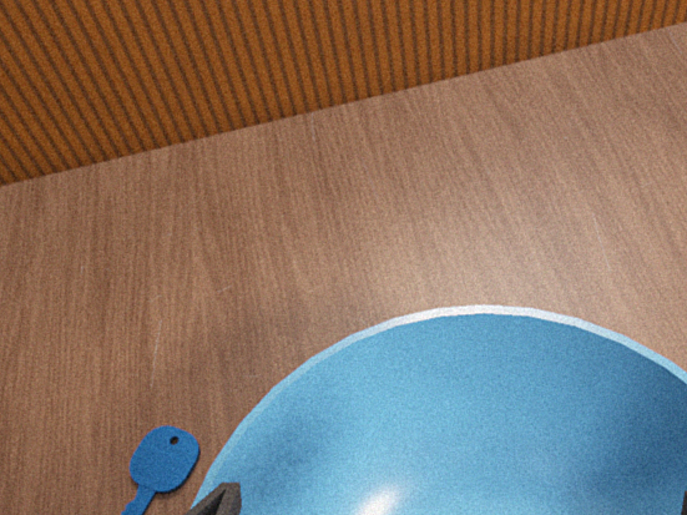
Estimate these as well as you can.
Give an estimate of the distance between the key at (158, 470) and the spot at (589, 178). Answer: That's roughly 23.9 cm.
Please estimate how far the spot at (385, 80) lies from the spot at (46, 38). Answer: ~29.3 cm
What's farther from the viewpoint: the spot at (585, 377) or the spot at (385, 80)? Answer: The spot at (385, 80).
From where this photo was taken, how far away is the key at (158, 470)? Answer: About 30.8 cm.
